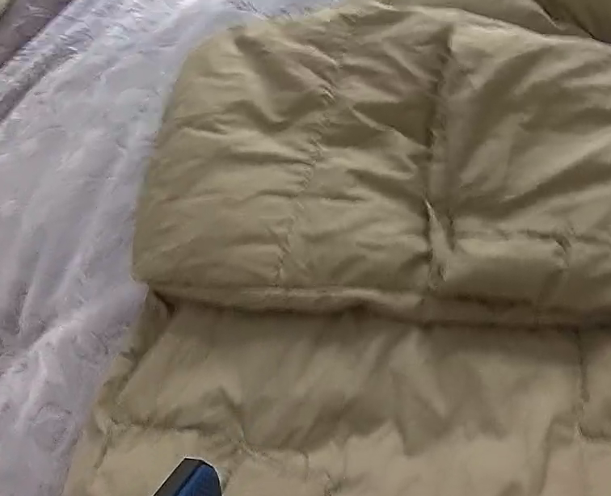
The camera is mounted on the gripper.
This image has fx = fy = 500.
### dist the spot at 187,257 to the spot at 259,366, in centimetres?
Approximately 5.5 centimetres.

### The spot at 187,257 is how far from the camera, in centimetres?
Approximately 20.7 centimetres.

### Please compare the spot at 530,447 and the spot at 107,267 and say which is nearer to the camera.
The spot at 530,447.

